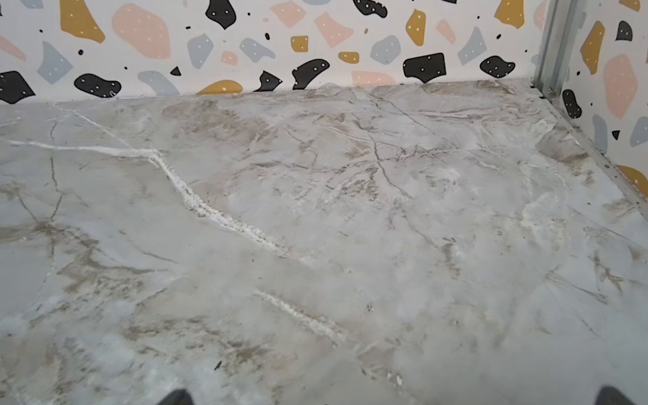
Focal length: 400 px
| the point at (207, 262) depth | 299 millimetres |
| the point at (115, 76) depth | 529 millimetres |
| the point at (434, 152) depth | 373 millimetres |
